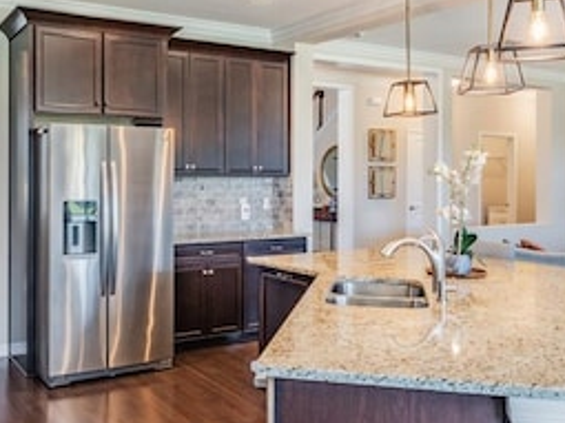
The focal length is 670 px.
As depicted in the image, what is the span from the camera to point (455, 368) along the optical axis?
1.74 m

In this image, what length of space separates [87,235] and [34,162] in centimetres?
63

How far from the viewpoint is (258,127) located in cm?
588

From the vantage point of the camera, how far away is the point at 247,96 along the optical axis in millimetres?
5800

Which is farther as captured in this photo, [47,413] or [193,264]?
[193,264]

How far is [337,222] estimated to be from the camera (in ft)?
28.2

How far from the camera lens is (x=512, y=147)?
10.4 m

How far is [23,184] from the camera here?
4.57m

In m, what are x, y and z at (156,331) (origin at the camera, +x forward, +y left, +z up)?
(4.70, 0.91, -0.85)

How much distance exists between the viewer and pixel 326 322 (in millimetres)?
2234

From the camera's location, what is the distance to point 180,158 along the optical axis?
5.49 meters

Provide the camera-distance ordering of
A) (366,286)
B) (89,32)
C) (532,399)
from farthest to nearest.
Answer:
(89,32) > (366,286) > (532,399)

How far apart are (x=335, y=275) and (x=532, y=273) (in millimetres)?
1098

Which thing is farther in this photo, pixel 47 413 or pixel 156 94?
pixel 156 94

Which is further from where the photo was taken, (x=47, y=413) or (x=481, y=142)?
(x=481, y=142)

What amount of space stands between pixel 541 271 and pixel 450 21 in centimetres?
294

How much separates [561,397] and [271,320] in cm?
272

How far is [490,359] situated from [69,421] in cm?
265

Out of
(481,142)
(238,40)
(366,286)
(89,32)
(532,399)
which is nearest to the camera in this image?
(532,399)

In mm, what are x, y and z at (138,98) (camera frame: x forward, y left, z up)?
(4899, 1089, 847)

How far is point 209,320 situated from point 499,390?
12.8ft

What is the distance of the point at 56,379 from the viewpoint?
426 centimetres

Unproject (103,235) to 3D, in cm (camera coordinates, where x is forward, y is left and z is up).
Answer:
(443, 122, -16)
